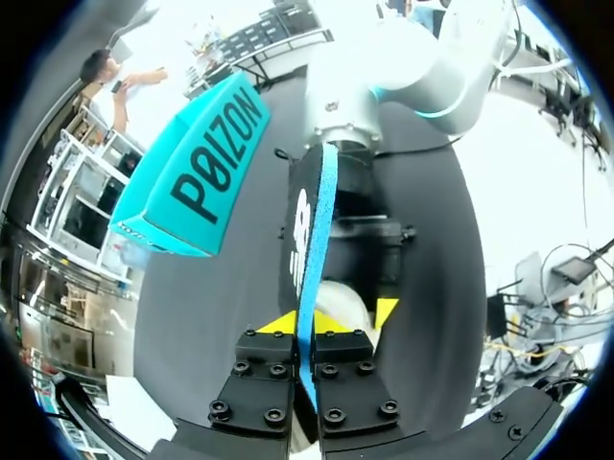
Prompt: Tell me the distance between the camera and the insole at pixel (x=312, y=249). [millimetres]
Response: 85 mm

Prompt: Tell me how far into the scene pixel (x=146, y=184) sits, measured from the camera. [millimetres]
Response: 404 mm

Prompt: I'm trying to tell which is farther from the camera, pixel (x=233, y=262) or pixel (x=342, y=143).
Response: pixel (x=233, y=262)

Prompt: Which has the larger depth value, pixel (x=211, y=75) or pixel (x=334, y=139)?
Response: pixel (x=211, y=75)

Prompt: how far the insole at pixel (x=312, y=249) from pixel (x=146, y=184)
[millimetres]
Response: 557 mm

Prompt: Measure the straight-line distance from pixel (x=221, y=229) to pixel (x=233, y=262). [millimetres]
Response: 69 mm

Prompt: If I'm looking through this camera, how far away is pixel (x=212, y=90), in millimetres?
Response: 389 mm

